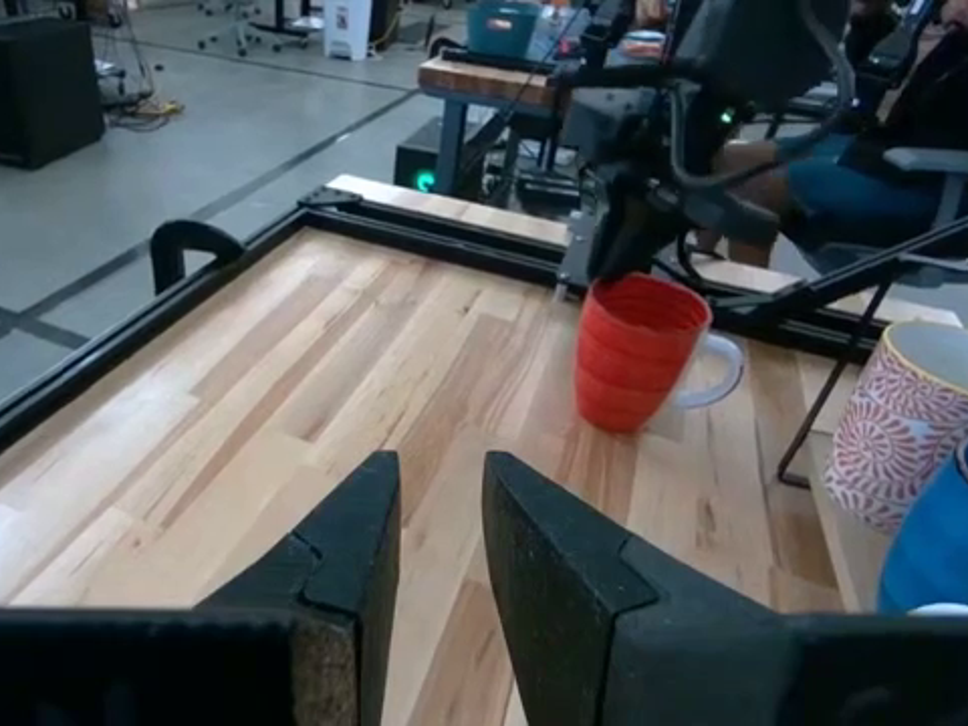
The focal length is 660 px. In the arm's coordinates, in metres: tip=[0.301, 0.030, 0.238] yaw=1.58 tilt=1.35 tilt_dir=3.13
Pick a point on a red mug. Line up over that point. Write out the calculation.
Red mug: pixel (652, 301)
Going straight down, the gripper lands: below the image
Offset right in the image ~ 0.201 m
Offset up in the image ~ 0.363 m
Image right, in the arm's axes = (cos(yaw), sin(yaw)) = (cos(1.58), sin(1.58)) = (-0.009, 1.000)
Image up, in the arm's axes = (-sin(yaw), cos(yaw)) = (-1.000, -0.009)
Move = offset right * image right + offset up * image up = 0.201 * (-0.009, 1.000) + 0.363 * (-1.000, -0.009) = (-0.365, 0.198) m
New position = tip + move = (0.301, 0.030) + (-0.365, 0.198) = (-0.064, 0.228) m
Length of the move = sqrt((-0.365)**2 + 0.198**2) = 0.415 m
Lined up to begin with (within 0.02 m)? 0.415 >= 0.02, so no
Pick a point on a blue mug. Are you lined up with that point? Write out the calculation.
Blue mug: pixel (960, 547)
Going straight down, the gripper lands: below the image
Offset right in the image ~ 0.251 m
Offset up in the image ~ 0.114 m
Image right, in the arm's axes = (cos(yaw), sin(yaw)) = (cos(1.58), sin(1.58)) = (-0.009, 1.000)
Image up, in the arm's axes = (-sin(yaw), cos(yaw)) = (-1.000, -0.009)
Move = offset right * image right + offset up * image up = 0.251 * (-0.009, 1.000) + 0.114 * (-1.000, -0.009) = (-0.116, 0.250) m
New position = tip + move = (0.301, 0.030) + (-0.116, 0.250) = (0.185, 0.280) m
Length of the move = sqrt((-0.116)**2 + 0.250**2) = 0.276 m
Lined up (within 0.02 m)? 0.276 >= 0.02, so no
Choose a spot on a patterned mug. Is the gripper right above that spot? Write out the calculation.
Patterned mug: pixel (942, 386)
Going straight down, the gripper lands: below the image
Offset right in the image ~ 0.283 m
Offset up in the image ~ 0.193 m
Image right, in the arm's axes = (cos(yaw), sin(yaw)) = (cos(1.58), sin(1.58)) = (-0.009, 1.000)
Image up, in the arm's axes = (-sin(yaw), cos(yaw)) = (-1.000, -0.009)
Move = offset right * image right + offset up * image up = 0.283 * (-0.009, 1.000) + 0.193 * (-1.000, -0.009) = (-0.196, 0.281) m
New position = tip + move = (0.301, 0.030) + (-0.196, 0.281) = (0.105, 0.311) m
Length of the move = sqrt((-0.196)**2 + 0.281**2) = 0.343 m
Lined up (within 0.02 m)? 0.343 >= 0.02, so no
